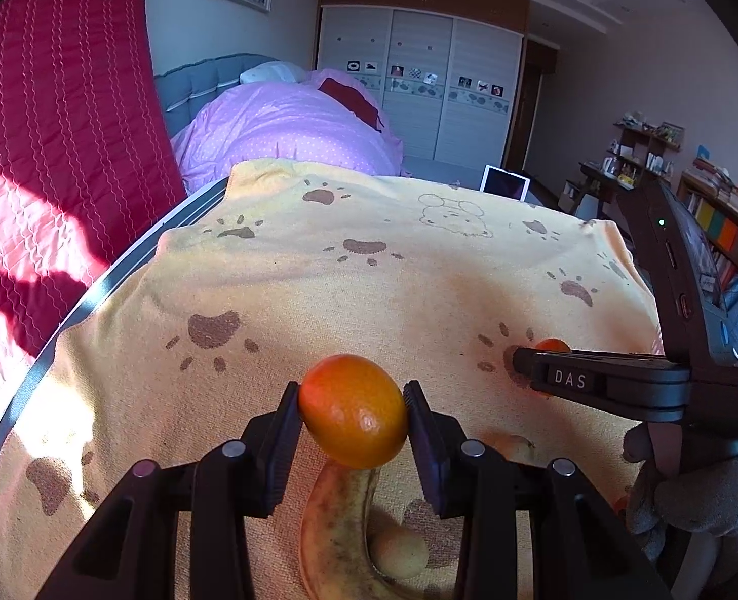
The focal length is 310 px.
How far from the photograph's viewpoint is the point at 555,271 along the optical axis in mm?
319

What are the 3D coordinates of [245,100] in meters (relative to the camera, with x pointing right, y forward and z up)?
(-0.514, 1.066, 0.864)

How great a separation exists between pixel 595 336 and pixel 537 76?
19.686ft

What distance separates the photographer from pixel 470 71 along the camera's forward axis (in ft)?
8.915

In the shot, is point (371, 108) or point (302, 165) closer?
point (302, 165)

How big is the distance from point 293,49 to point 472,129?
2.175 meters

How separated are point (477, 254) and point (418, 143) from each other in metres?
3.550

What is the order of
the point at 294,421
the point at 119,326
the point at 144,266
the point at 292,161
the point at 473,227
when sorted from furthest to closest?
the point at 292,161 > the point at 473,227 > the point at 144,266 > the point at 119,326 > the point at 294,421

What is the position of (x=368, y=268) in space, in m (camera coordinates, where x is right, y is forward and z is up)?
(0.000, 0.270, 0.027)

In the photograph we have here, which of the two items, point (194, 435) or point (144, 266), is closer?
point (194, 435)

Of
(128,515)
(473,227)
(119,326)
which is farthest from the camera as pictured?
(473,227)

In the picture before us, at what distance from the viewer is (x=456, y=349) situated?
219 mm

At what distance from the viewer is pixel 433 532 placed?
12.3 cm

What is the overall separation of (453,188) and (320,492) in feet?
1.490

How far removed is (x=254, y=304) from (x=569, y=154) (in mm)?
4442

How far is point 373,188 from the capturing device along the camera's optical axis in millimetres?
428

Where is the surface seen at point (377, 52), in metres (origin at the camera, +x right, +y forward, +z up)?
(0.135, 2.745, 2.835)

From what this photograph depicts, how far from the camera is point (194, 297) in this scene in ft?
0.749

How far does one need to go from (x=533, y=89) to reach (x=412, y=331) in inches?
236.82

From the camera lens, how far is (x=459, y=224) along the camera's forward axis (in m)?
0.383

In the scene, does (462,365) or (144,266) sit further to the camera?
(144,266)

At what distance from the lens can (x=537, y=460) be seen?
0.157 metres

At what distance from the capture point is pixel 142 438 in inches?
5.24
